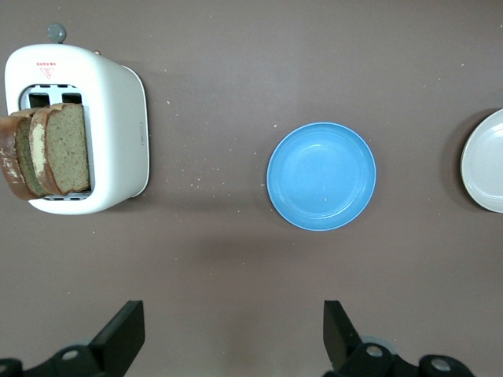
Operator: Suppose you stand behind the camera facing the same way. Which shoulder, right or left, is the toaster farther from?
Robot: right
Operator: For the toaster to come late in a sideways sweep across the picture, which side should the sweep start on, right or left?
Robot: right
